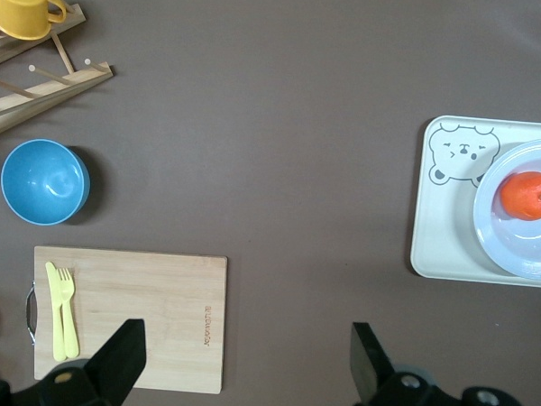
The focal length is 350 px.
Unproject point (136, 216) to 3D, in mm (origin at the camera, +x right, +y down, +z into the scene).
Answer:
(-228, 24, 595)

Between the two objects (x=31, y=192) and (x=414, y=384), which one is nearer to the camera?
(x=414, y=384)

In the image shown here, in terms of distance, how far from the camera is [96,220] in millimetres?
597

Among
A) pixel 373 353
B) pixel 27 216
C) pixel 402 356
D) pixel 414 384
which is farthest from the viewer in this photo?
pixel 402 356

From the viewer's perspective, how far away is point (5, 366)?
614mm

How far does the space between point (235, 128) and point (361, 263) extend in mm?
309

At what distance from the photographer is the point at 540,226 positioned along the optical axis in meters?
0.572

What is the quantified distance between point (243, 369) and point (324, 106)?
46.9cm

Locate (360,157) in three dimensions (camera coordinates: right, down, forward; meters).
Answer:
(0.149, -0.075, 0.580)

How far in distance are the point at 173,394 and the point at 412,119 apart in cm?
62.5

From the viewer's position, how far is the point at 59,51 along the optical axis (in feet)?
1.886

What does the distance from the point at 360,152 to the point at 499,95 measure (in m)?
0.244

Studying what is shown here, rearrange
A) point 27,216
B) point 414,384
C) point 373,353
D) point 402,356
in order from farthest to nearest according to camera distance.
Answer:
1. point 402,356
2. point 27,216
3. point 373,353
4. point 414,384

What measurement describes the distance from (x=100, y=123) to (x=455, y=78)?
0.594 m

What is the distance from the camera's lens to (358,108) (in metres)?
0.577

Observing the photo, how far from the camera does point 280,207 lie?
587 mm

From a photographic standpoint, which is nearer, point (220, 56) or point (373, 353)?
point (373, 353)

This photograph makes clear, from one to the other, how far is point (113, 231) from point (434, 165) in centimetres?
55.1

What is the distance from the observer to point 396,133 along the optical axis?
0.577 m

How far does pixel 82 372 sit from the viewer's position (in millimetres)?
111

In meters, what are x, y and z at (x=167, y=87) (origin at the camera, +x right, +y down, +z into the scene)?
(-0.172, -0.193, 0.583)

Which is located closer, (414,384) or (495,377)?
(414,384)

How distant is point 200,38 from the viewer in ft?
1.896
